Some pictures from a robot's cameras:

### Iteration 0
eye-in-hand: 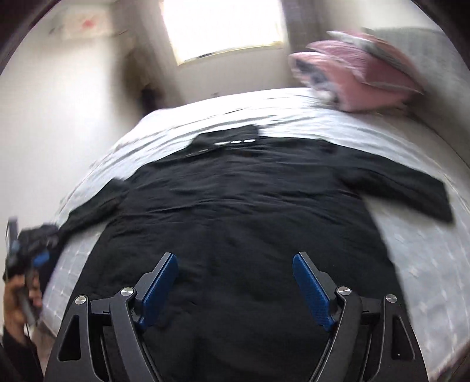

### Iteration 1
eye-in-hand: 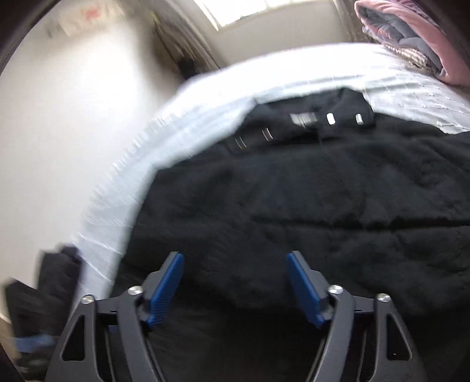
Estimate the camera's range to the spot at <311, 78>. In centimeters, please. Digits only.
40.7
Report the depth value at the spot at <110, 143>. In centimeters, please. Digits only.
119.5
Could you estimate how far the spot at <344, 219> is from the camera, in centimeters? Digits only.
14.7
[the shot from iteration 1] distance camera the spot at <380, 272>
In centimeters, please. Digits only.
10.4
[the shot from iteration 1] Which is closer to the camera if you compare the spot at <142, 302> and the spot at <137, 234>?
spot at <142, 302>
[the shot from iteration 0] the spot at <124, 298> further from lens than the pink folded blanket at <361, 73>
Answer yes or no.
No
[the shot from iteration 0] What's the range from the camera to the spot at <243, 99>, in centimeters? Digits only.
104.8
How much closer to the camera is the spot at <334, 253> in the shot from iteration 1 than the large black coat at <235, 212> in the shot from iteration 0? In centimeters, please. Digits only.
20.3
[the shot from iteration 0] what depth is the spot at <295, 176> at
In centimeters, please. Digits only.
37.7
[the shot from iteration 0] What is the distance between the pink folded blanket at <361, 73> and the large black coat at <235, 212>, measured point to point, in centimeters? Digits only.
80.4
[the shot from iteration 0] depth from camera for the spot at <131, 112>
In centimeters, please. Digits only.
183.6
